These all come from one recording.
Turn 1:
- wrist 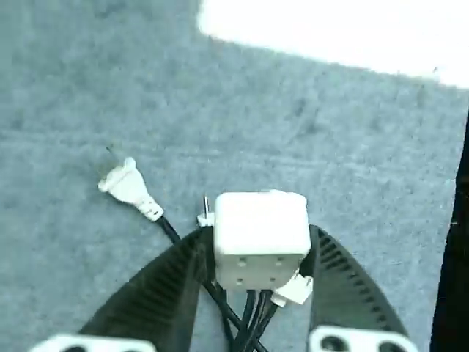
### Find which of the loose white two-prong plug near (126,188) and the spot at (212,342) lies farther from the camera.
My answer is the spot at (212,342).

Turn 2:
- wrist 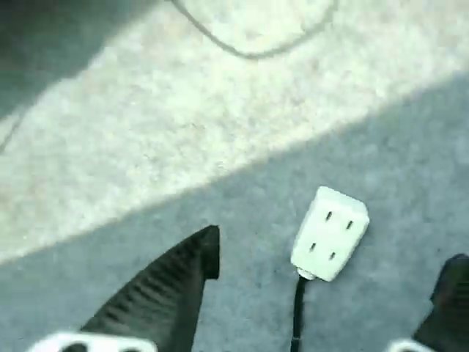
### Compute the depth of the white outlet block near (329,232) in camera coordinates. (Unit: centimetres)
Its depth is about 17.6 cm.

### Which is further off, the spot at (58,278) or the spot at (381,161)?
The spot at (58,278) is farther.

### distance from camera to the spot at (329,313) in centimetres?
Somewhere near 21.0 cm.

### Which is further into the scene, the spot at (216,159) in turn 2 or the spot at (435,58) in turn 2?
The spot at (216,159) in turn 2 is farther.

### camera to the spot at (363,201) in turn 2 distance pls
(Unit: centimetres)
18.8 cm from the camera.

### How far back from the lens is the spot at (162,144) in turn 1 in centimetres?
Looks like 20.6 cm.

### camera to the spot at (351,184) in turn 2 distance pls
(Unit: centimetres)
Somewhere near 18.6 cm.

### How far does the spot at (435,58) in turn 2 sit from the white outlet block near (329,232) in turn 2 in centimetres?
Estimated: 10.0 cm.

